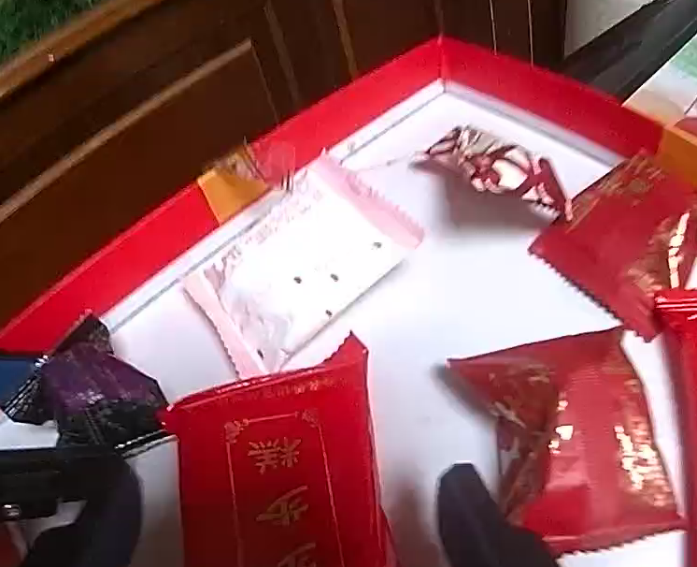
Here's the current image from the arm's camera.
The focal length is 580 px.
1. Find the depth of the long red packet at pixel (297, 552). (Unit: centimeters) Leave out the unit.
12.2
2. Estimate the camera's range to the spot at (579, 107). (Unit: centimeters) Leave out the unit.
21.7
3. Camera distance of the spot at (337, 350) (centimeters)? Leave out the unit.
17.4
